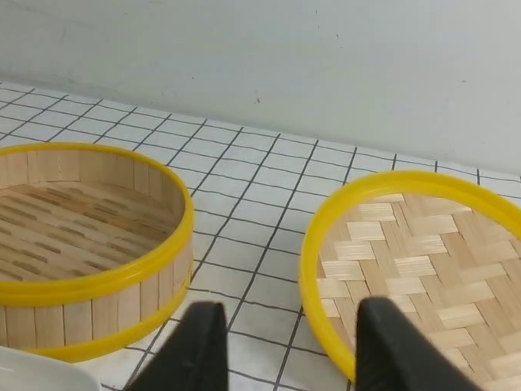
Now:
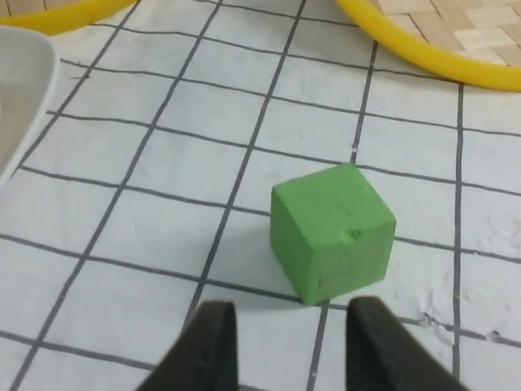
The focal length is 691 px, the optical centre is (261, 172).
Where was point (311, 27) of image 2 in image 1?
[299, 357]
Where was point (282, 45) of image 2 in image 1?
[275, 374]
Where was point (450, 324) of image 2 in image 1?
out of view
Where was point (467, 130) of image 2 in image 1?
out of view
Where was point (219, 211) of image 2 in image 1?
out of view
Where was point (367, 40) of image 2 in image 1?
[343, 376]
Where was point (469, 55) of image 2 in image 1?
out of view
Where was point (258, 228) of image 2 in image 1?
out of view
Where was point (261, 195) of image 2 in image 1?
out of view
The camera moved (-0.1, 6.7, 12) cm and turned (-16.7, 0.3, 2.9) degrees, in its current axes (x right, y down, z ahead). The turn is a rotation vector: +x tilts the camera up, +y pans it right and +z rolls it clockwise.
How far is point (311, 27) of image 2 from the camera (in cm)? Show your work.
In image 1: (299, 357)
Lens distortion: small
Without the rotation = (299, 357) rotated by (16.7, -0.3, -2.9) degrees = (298, 149)
Parallax in y = 149 - 27 = 122 px
Pixels from centre = 149 - 172 = -23 px
Depth = (focal length * move down - pixels from centre * move ahead) / parallax = (691 * 6.7 - (-23) * 12) / 122 = (4629.7 - (-276)) / 122 = 4905.7 / 122 = 40.2 cm
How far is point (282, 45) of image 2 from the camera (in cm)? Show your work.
In image 1: (275, 374)
Lens distortion: small
Without the rotation = (275, 374) rotated by (16.7, -0.3, -2.9) degrees = (276, 166)
Parallax in y = 166 - 45 = 121 px
Pixels from centre = 166 - 172 = -6 px
Depth = (focal length * move down - pixels from centre * move ahead) / parallax = (691 * 6.7 - (-6) * 12) / 121 = (4629.7 - (-72)) / 121 = 4701.7 / 121 = 38.9 cm
